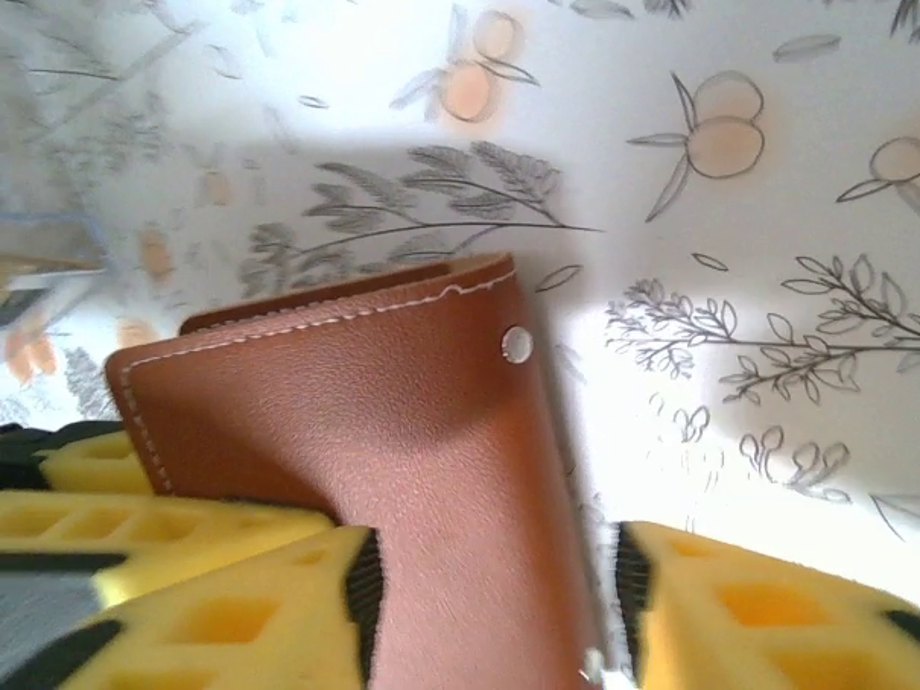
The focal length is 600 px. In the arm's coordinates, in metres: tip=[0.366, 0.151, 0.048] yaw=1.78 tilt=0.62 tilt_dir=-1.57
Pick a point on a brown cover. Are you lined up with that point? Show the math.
Brown cover: at (367, 400)
Spot straight below the gripper: (594, 454)
Gap right in the image ≈ -0.030 m
Gap up in the image ≈ 0.017 m
Image right, in the arm's axes = (cos(yaw), sin(yaw)) = (cos(1.78), sin(1.78)) = (-0.208, 0.978)
Image up, in the arm's axes = (-sin(yaw), cos(yaw)) = (-0.978, -0.208)
Move = gap right × image right + gap up × image up = -0.030 × (-0.208, 0.978) + 0.017 × (-0.978, -0.208) = (-0.010, -0.033) m
Goal = tip + move = (0.366, 0.151) + (-0.010, -0.033) = (0.356, 0.118) m
Length of the move = √((-0.010)² + (-0.033)²) = 0.034 m
Lined up (within 0.02 m)? 0.034 ≥ 0.02, so no
